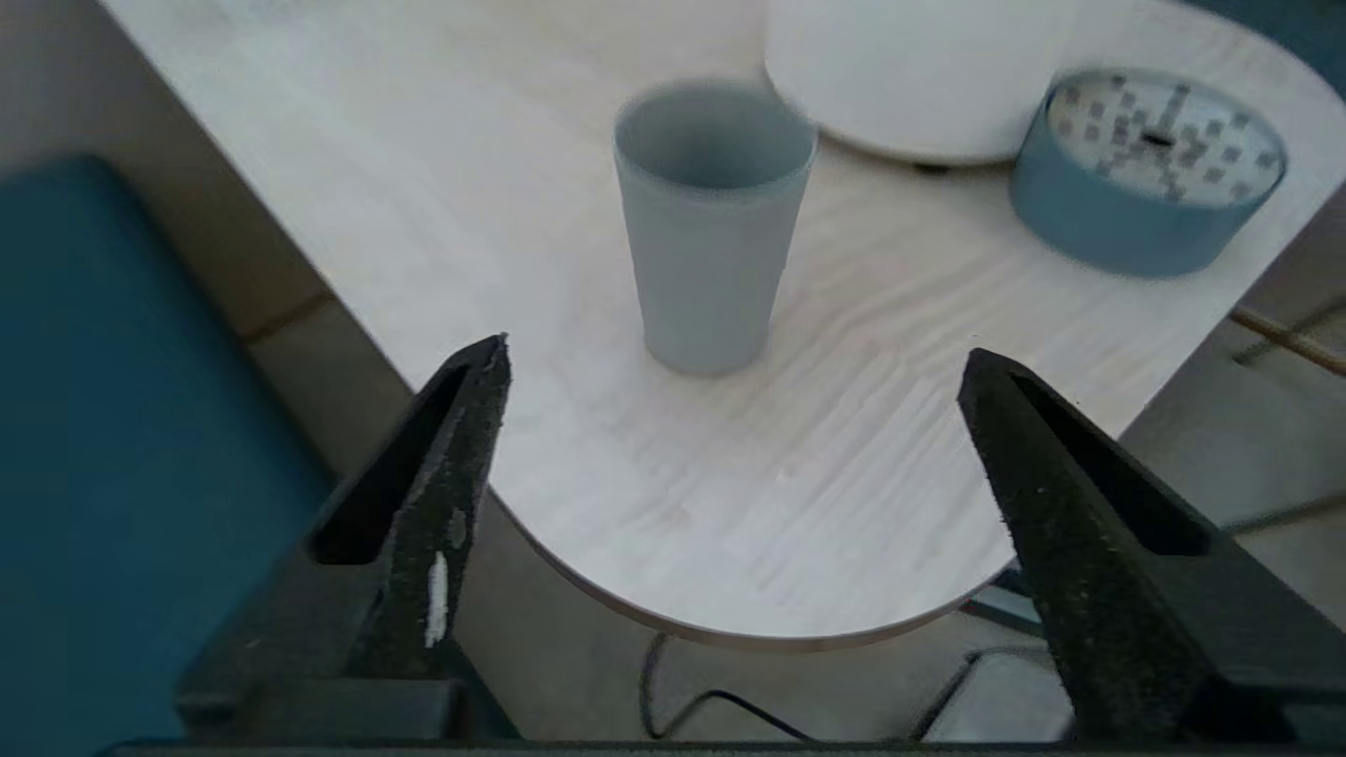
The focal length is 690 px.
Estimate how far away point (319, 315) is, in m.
1.356
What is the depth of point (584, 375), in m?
0.359
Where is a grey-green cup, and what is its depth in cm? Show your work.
Location: (712, 143)
Endpoints: (658, 359), (729, 81)
Apparent size = √((729 − 658)² + (359 − 81)²) = 287 px
Physical size ≈ 13.5 cm
Depth = focal length × physical size / apparent size = 690 × 13.5 / 287 = 32.5 cm
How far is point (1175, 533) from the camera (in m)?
0.092
